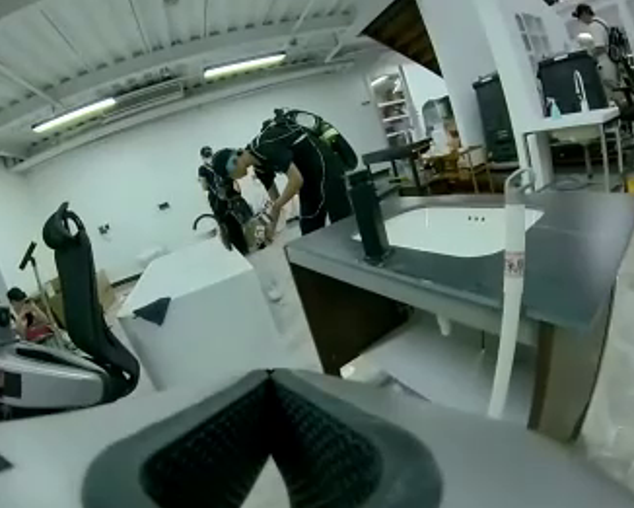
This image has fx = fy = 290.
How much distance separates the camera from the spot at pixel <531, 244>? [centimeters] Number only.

46.1

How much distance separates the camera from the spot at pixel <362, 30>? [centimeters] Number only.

354.8

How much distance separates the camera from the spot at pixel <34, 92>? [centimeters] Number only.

197.3

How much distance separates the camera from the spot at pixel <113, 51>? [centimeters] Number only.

225.3

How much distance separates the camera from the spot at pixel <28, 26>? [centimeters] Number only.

124.7

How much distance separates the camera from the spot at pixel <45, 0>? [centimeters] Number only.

103.3

